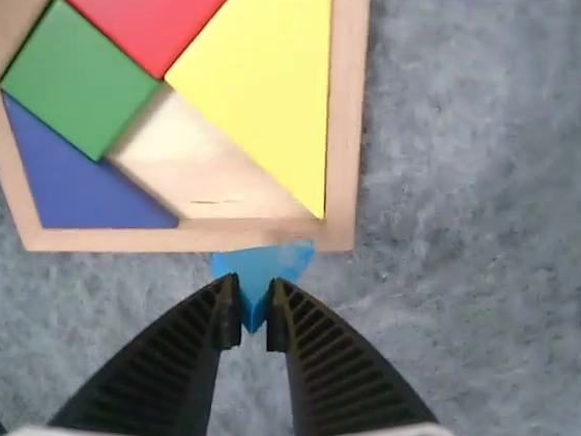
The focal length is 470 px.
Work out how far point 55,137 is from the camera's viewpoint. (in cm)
Roughly 15.0 centimeters.
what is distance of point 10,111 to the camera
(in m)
Roughly 0.146 meters.
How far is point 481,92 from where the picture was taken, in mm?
Roughly 148 millimeters.
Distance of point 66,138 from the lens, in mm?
Roughly 149 millimeters.
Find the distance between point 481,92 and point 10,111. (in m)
Roughly 0.148 meters.
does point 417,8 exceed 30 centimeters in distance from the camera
Nope.
